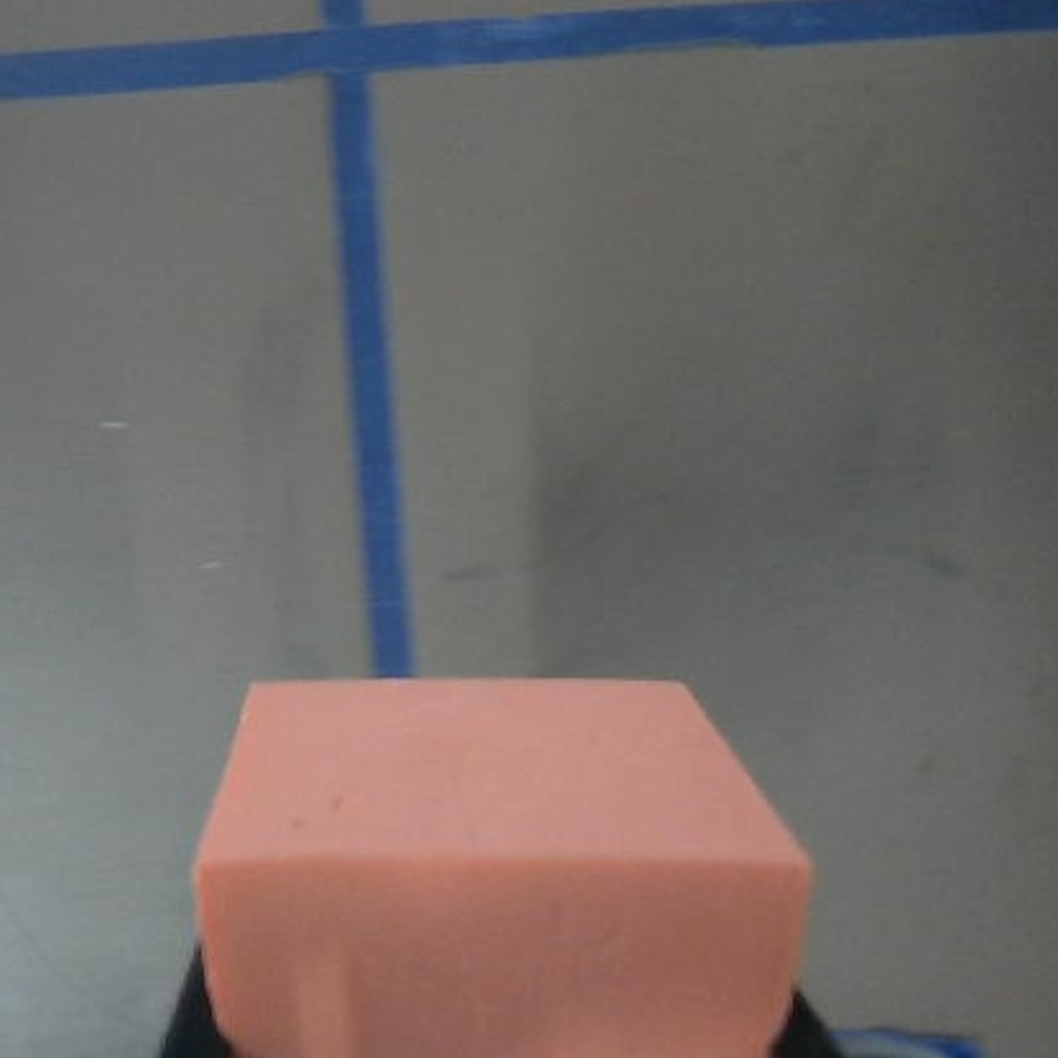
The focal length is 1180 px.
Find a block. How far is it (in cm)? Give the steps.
Location: (500, 906)
Endpoints: (200, 920), (804, 920)
Apparent size = 804 - 200 = 604 px
Actual size ≈ 5.9 cm
Depth = focal length · actual size / apparent size = 1180 · 5.9 / 604 = 11.5 cm
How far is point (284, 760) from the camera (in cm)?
13.6
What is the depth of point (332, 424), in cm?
27.1
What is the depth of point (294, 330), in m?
0.27
